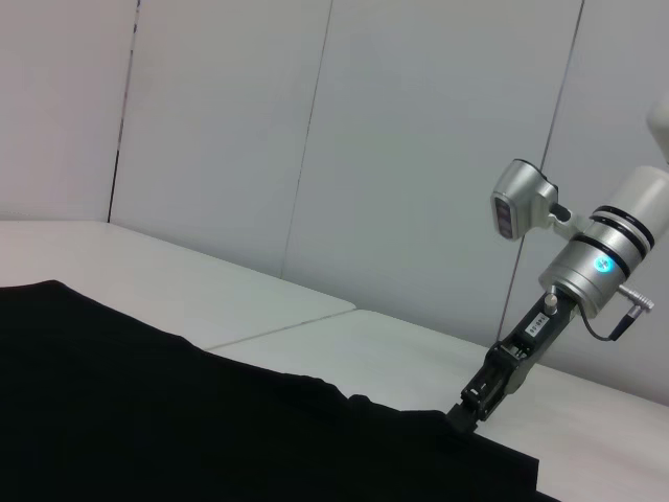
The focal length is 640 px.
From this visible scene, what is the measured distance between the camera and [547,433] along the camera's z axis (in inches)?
24.02

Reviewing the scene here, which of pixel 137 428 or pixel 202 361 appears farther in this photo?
pixel 202 361

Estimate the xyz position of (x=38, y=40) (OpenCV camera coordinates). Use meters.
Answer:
(-0.452, -0.336, 1.006)

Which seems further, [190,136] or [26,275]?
[190,136]

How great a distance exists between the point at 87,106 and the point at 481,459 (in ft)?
2.95

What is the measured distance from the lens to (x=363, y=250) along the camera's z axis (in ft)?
3.25

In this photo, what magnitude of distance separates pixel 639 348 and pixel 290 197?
55.2 centimetres

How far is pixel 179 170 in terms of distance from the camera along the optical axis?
112.3cm

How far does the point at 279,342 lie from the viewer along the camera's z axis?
0.72 m

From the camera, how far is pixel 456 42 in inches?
36.00

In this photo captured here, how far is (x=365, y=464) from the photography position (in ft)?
1.54

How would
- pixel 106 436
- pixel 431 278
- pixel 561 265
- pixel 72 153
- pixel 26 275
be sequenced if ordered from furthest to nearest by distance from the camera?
1. pixel 72 153
2. pixel 431 278
3. pixel 26 275
4. pixel 561 265
5. pixel 106 436

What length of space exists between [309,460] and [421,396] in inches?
8.33

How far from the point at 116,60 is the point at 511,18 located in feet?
2.17

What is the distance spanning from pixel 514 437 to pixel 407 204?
0.45 meters

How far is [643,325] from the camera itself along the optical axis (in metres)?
0.83

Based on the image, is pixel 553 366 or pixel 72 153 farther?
pixel 72 153

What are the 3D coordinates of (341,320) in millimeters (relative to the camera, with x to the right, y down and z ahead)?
(19, 90, 867)

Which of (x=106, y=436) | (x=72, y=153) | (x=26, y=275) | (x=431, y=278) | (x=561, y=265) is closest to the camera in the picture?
(x=106, y=436)

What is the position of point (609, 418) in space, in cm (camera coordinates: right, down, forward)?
(30.3, 17.6, 68.9)

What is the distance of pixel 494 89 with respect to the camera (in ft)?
2.94

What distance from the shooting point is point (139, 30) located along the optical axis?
3.732ft

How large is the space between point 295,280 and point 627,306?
1.607 feet
